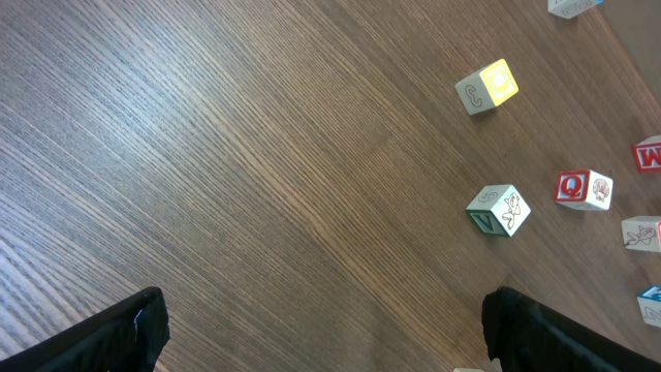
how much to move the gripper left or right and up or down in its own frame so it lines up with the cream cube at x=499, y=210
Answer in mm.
Move 131 mm to the right and 57 mm down.
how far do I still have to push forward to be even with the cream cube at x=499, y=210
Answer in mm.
About 153 mm.
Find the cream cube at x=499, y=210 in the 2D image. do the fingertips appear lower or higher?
The fingertips are lower in the 2D image.
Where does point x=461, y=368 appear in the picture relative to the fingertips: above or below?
Point x=461, y=368 appears below the fingertips in the picture.
